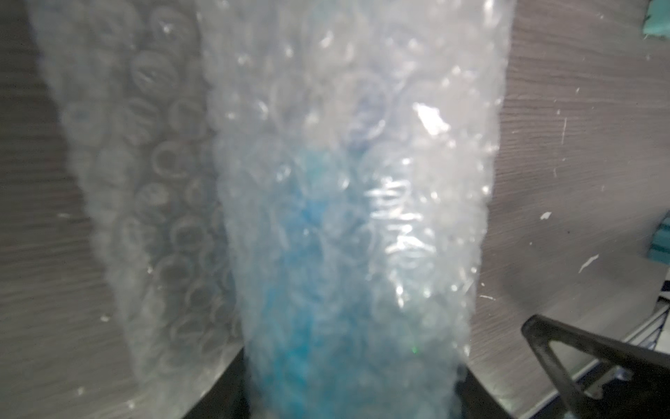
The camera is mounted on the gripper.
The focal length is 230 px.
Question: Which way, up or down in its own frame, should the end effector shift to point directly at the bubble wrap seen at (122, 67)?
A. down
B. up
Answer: B

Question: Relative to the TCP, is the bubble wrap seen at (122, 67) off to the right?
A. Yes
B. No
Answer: B

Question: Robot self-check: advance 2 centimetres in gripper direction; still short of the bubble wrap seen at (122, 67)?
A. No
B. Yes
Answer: A

